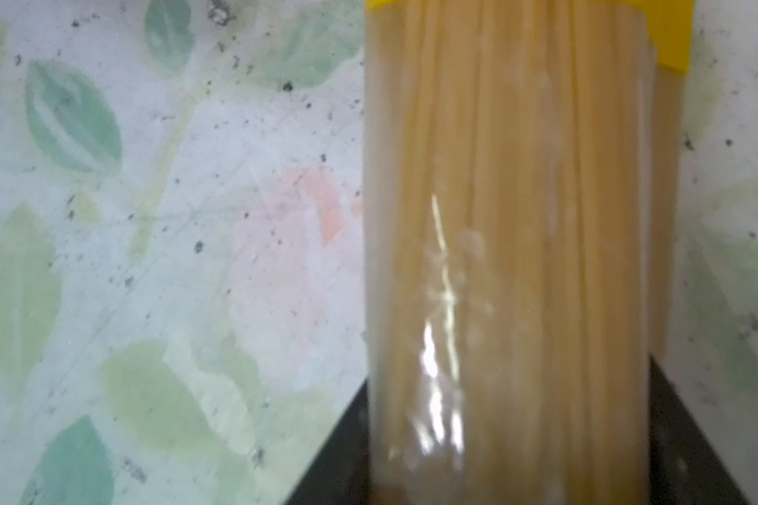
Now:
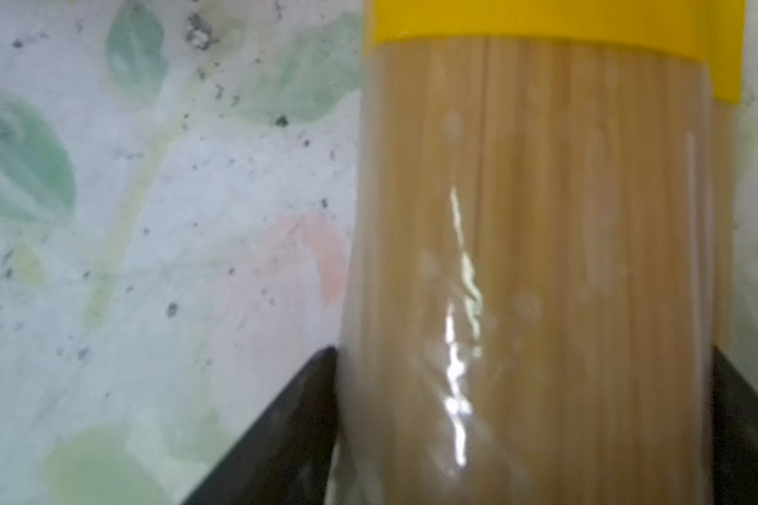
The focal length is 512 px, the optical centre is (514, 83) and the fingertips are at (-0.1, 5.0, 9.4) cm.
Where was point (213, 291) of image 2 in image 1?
[231, 232]
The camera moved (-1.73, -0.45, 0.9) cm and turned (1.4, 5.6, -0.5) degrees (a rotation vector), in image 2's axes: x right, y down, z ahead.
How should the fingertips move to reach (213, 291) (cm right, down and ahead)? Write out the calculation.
Match in image 1: (231, 232)
Lens distortion: small
With the camera's turn undone = (231, 232) rotated by (-1.4, -5.6, 0.5) degrees = (158, 253)
Shift in x = 158 - 213 = -55 px
Pixels from centre = 158 - 514 = -356 px
Depth = (focal length * move right - pixels from centre * move ahead) / shift = (512 * (-1.73) - (-356) * 0.9) / (-55) = (-885.76 - (-320.4)) / (-55) = -565.36 / (-55) = 10.3 cm
Right of the camera ≈ -6.1 cm
Down from the camera ≈ 3.9 cm
From the fingertips = (right, down, depth) - fingertips = (-6.1, 3.9, 10.3) - (-0.1, 5.0, 9.4) = (-6.0, -1.1, 0.9) cm
Would closing now pinch that exact spot? no
